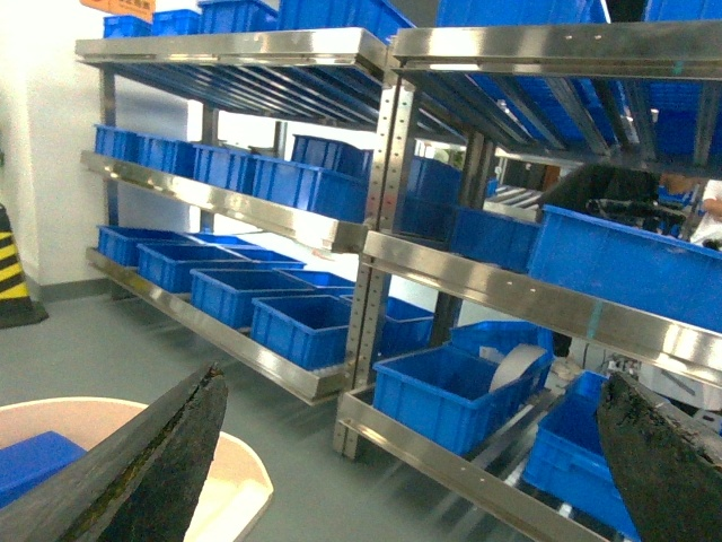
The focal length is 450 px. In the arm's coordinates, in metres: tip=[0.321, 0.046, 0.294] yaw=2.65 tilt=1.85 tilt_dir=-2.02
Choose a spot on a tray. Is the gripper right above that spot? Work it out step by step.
Tray: pixel (243, 486)
Going straight down, the gripper lands: below the image
Gap right in the image ≈ -0.068 m
Gap up in the image ≈ 0.160 m
Image right, in the arm's axes = (cos(yaw), sin(yaw)) = (cos(2.65), sin(2.65)) = (-0.882, 0.472)
Image up, in the arm's axes = (-sin(yaw), cos(yaw)) = (-0.472, -0.882)
Move = gap right · image right + gap up · image up = -0.068 · (-0.882, 0.472) + 0.160 · (-0.472, -0.882) = (-0.016, -0.173) m
Target = tip + move = (0.321, 0.046) + (-0.016, -0.173) = (0.305, -0.127) m
Length of the move = √((-0.016)² + (-0.173)²) = 0.174 m
Lined up (within 0.02 m)? 0.174 ≥ 0.02, so no
